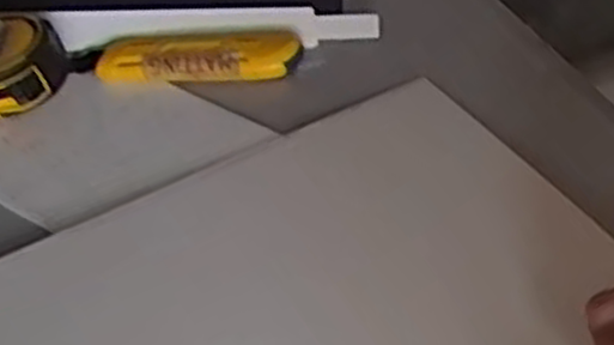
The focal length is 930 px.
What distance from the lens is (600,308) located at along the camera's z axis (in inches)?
14.86

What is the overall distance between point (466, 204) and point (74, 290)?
231 mm

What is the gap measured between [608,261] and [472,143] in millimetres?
113

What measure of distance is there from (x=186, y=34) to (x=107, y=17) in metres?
0.05

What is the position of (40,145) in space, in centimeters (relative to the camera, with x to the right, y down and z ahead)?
(-16.0, -1.5, 59.1)

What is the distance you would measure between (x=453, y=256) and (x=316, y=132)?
4.48 inches

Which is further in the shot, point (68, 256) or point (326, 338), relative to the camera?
point (326, 338)

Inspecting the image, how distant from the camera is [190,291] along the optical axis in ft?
1.83

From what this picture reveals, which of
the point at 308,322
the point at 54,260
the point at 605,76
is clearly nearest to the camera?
the point at 54,260

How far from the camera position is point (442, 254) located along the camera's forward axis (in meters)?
0.57

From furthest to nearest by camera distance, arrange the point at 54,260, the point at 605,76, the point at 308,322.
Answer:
1. the point at 605,76
2. the point at 308,322
3. the point at 54,260

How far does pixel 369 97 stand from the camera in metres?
0.58

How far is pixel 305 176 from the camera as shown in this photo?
1.844ft

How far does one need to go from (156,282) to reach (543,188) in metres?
0.23

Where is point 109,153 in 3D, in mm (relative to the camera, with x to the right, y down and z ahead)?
(-115, -10, 573)

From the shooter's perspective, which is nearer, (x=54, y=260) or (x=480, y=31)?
(x=54, y=260)

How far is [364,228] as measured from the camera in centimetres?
56.9

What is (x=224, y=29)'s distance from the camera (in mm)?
633

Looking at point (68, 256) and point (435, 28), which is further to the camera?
point (435, 28)

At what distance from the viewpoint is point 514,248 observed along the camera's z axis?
56.3 centimetres

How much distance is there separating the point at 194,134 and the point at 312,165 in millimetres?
74

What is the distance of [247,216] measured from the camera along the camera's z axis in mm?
558

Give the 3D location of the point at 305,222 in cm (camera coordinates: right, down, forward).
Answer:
(0.0, 3.0, 56.7)
